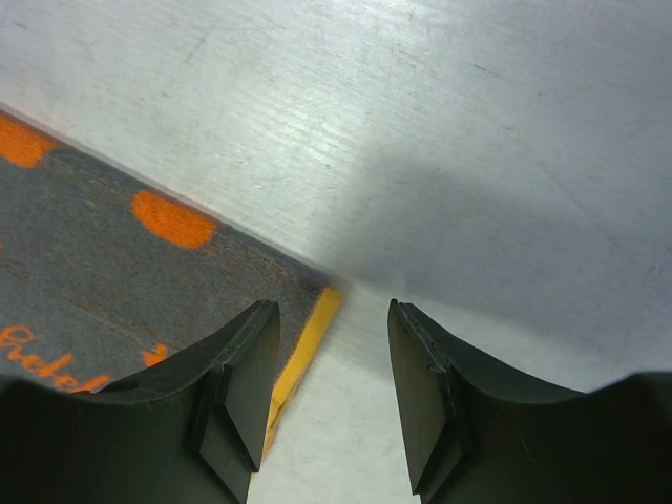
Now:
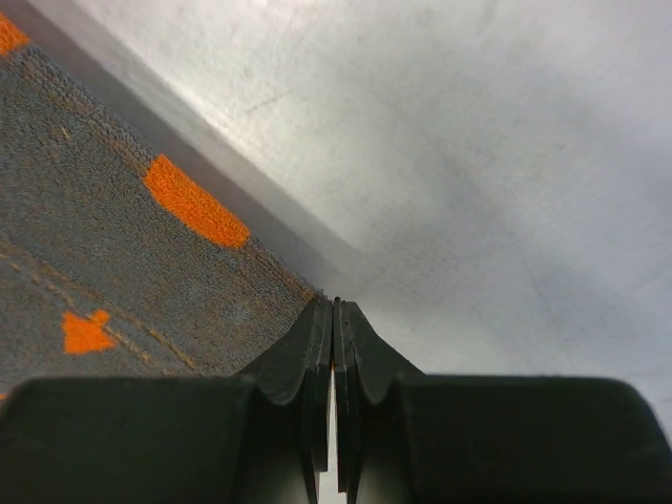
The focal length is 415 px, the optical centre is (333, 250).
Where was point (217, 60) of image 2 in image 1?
[147, 16]
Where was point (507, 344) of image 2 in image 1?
[557, 286]
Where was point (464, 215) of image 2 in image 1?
[439, 116]
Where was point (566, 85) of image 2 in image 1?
out of view
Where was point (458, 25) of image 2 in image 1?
out of view
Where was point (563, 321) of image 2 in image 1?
[636, 244]
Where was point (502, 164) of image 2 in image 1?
[466, 33]
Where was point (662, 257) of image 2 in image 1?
out of view
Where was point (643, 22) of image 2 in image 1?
out of view
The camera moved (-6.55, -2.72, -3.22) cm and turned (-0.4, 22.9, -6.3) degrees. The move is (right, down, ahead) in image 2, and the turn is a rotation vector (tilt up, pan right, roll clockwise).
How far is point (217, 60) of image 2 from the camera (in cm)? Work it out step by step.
Match in image 1: (147, 16)
Lens distortion: small
Corrected for the turn = (147, 16) rotated by (0.4, -22.9, 6.3) degrees = (-72, -100)
Shift in x = -72 - 217 = -289 px
Pixels from centre = -72 - 333 = -405 px
Depth = (focal length * move right - pixels from centre * move ahead) / shift = (415 * (-6.55) - (-405) * (-3.22)) / (-289) = (-2718.25 - 1304.1) / (-289) = -4022.35 / (-289) = 13.9 cm
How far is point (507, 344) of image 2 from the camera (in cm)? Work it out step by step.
Match in image 1: (557, 286)
Lens distortion: small
Corrected for the turn = (557, 286) rotated by (0.4, -22.9, 6.3) degrees = (369, 292)
Shift in x = 369 - 507 = -138 px
Pixels from centre = 369 - 333 = 36 px
Depth = (focal length * move right - pixels from centre * move ahead) / shift = (415 * (-6.55) - 36 * (-3.22)) / (-138) = (-2718.25 - (-115.92)) / (-138) = -2602.33 / (-138) = 18.9 cm
